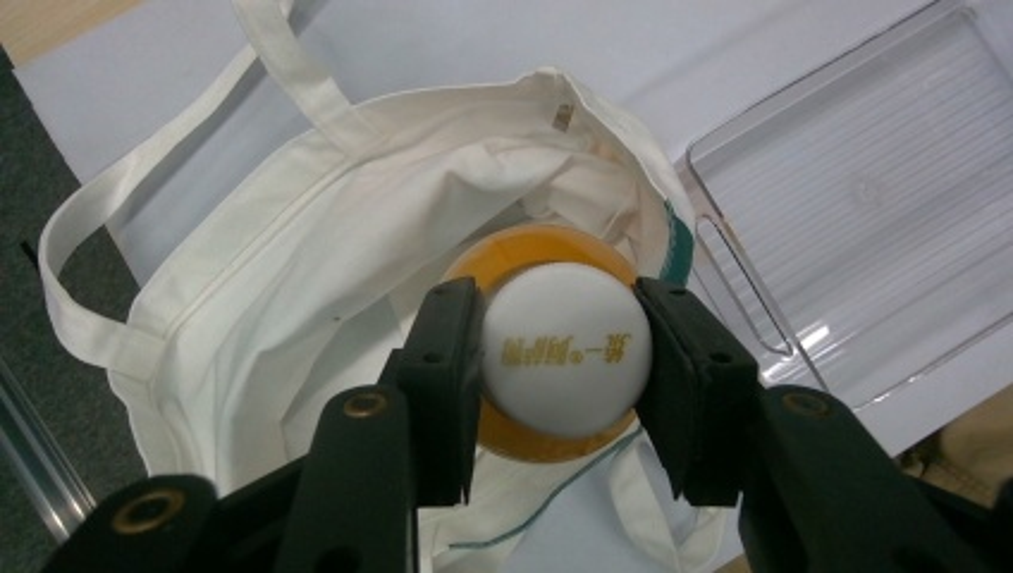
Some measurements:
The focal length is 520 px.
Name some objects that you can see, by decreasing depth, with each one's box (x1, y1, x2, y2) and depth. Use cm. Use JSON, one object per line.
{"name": "clear plastic tray", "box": [679, 0, 1013, 408], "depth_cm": 33.5}
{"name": "white tote bag", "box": [41, 0, 719, 571], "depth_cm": 23.9}

